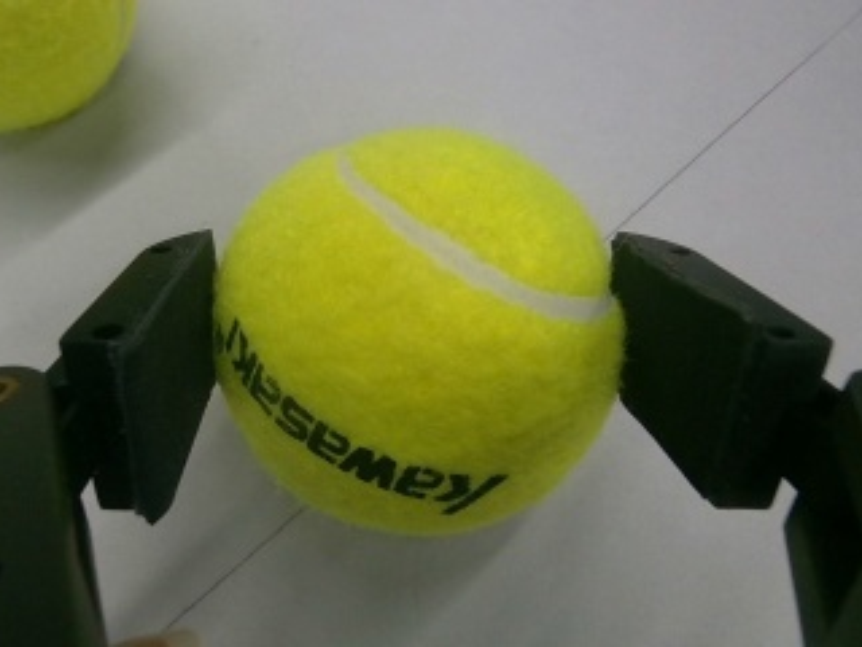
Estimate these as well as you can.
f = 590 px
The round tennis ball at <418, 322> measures 0.066 meters across.
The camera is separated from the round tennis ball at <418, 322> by 0.081 meters.
